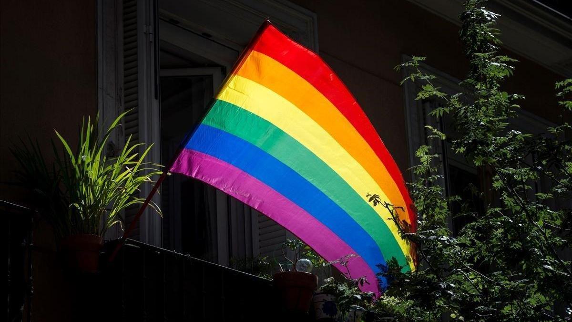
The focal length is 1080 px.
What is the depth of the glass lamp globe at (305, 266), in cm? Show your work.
Edges: (295, 265), (313, 265)
Physical size ~ 11.7 cm
Size in pixels = 313 - 295 = 18 px
Distance = focal length * physical size / size in pixels = 1080 * 11.7 / 18 = 702.0 cm
